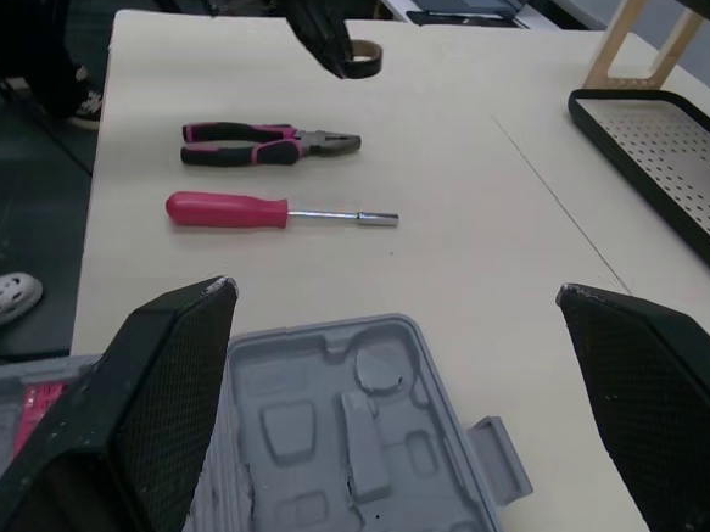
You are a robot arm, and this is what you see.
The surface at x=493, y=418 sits 24.3 centimeters from the camera.
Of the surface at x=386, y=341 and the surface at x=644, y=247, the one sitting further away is the surface at x=644, y=247.
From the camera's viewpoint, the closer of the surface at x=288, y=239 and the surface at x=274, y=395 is the surface at x=274, y=395.
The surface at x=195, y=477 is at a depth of 7.8 centimeters.
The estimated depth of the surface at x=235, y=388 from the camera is 26.1 centimeters.
